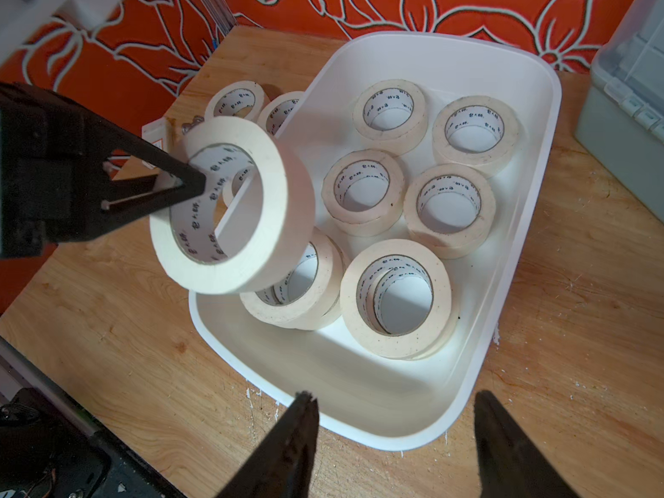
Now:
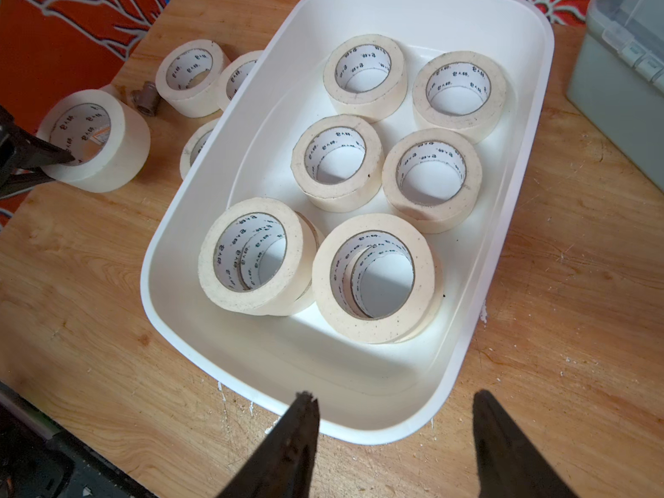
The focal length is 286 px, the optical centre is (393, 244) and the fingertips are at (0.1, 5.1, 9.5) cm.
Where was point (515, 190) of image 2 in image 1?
[527, 221]
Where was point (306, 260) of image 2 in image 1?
[335, 279]
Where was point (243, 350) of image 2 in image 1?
[274, 359]
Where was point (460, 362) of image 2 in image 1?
[474, 380]
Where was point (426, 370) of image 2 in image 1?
[441, 386]
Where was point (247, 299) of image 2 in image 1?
[281, 312]
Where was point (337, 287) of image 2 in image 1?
[361, 305]
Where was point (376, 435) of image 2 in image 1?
[390, 442]
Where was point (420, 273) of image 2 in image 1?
[438, 295]
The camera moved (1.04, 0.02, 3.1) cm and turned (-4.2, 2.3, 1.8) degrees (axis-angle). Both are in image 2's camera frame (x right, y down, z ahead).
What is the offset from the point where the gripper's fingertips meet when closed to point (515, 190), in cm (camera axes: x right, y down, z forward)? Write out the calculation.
Match in image 1: (527, 221)
Lens distortion: small
Corrected for the turn = (527, 221) rotated by (4.2, -2.3, -1.8) degrees = (513, 196)
Disparity in y = 196 - 190 = 6 px, too small to triangulate
Estimated depth ≈ 25.3 cm
Right of the camera ≈ 10.9 cm
Down from the camera ≈ -4.5 cm
From the fingertips = (right, down, depth) - fingertips = (10.9, -4.5, 25.3) - (0.1, 5.1, 9.5) = (10.8, -9.6, 15.8) cm
If I closed now, would that point be between the fingertips? no
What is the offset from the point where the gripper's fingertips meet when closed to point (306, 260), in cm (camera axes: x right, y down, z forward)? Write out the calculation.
Match in image 1: (335, 279)
Lens distortion: small
Corrected for the turn = (335, 279) rotated by (4.2, -2.3, -1.8) degrees = (324, 260)
Disparity in x = 324 - 306 = 18 px
Pixels from centre = 324 - 393 = -69 px
Depth = (focal length * move right - pixels from centre * move ahead) / disparity = (286 * 1.04 - (-69) * 3.1) / 18 = (297.44 - (-213.9)) / 18 = 511.34 / 18 = 28.4 cm
Right of the camera = (x - centre x) * depth / focal length = (306 - 393) * 28.4 / 286 = -8.6 cm
Down from the camera = (y - centre y) * depth / focal length = (260 - 244) * 28.4 / 286 = 1.6 cm
From the fingertips = (right, down, depth) - fingertips = (-8.6, 1.6, 28.4) - (0.1, 5.1, 9.5) = (-8.7, -3.5, 18.9) cm
If I closed now, would that point be between the fingertips? no
